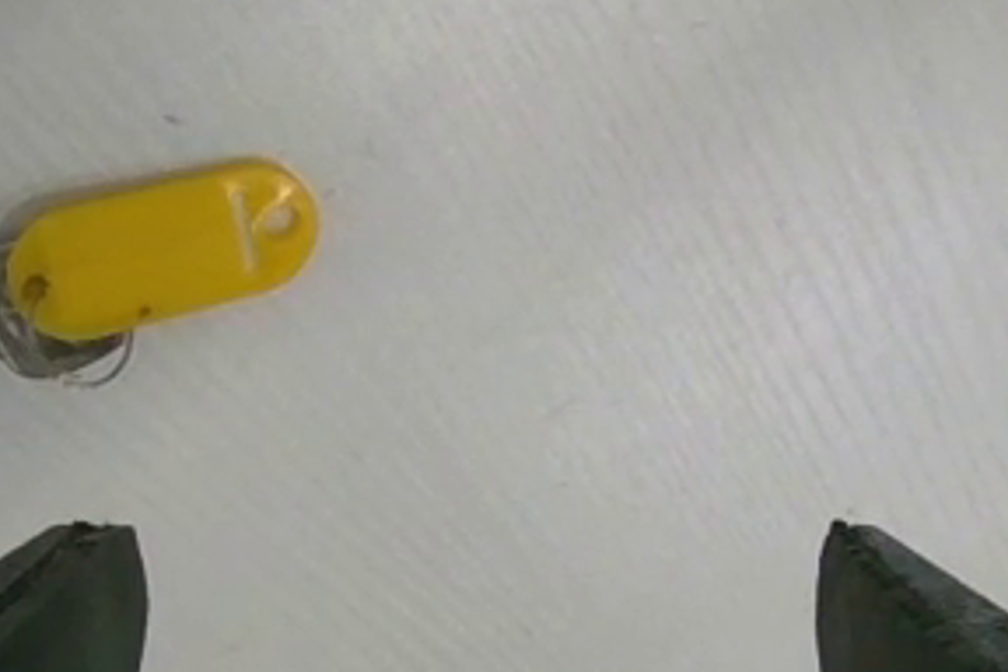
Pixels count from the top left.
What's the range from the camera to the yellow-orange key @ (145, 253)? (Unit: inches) Depth: 9.3 in.
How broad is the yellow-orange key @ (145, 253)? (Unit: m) Approximately 0.022 m.
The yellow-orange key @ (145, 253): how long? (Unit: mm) 49 mm, roughly.
